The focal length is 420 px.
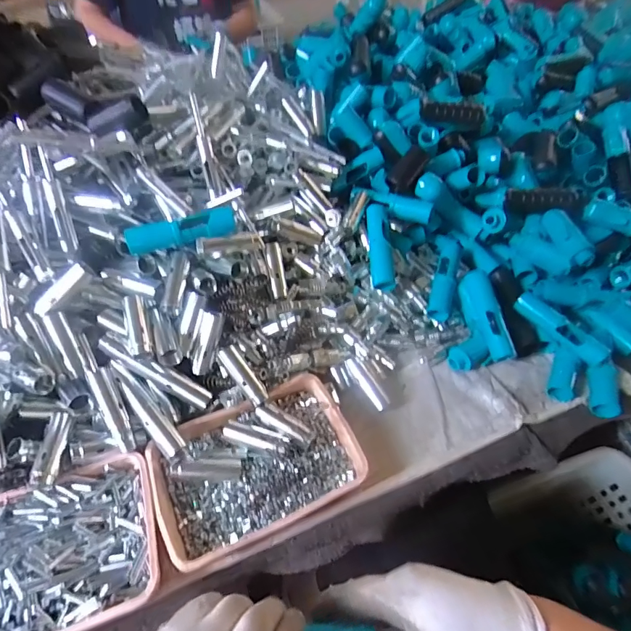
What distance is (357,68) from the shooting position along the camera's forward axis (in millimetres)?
678

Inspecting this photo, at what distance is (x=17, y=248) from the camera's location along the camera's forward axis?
43.7cm

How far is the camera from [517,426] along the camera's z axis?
496 mm

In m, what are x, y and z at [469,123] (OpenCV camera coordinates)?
(0.235, -0.292, 0.642)

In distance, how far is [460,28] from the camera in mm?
951

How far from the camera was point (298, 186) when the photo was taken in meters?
0.58

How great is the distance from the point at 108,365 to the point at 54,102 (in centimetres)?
30.7

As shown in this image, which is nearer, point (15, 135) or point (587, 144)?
point (15, 135)

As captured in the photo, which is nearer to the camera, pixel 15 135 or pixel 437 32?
pixel 15 135

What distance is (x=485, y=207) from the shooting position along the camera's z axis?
63.9 centimetres

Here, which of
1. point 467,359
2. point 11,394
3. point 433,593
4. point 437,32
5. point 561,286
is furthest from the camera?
point 437,32

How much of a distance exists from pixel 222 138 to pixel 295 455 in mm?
401

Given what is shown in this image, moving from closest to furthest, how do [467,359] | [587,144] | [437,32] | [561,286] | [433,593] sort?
[433,593]
[467,359]
[561,286]
[587,144]
[437,32]

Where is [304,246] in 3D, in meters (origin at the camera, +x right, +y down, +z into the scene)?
(-0.014, -0.091, 0.558)

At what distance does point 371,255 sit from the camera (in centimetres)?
56.5

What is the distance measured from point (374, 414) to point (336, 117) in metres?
0.45

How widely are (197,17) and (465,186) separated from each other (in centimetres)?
116.8

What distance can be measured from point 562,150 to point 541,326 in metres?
0.33

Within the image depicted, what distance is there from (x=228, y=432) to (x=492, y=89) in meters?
0.83

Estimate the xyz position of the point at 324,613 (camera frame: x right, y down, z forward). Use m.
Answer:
(0.007, 0.221, 0.312)

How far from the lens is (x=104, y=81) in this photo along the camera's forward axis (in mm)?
593

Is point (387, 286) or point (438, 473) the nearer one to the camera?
point (438, 473)

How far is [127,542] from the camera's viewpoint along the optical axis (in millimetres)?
386
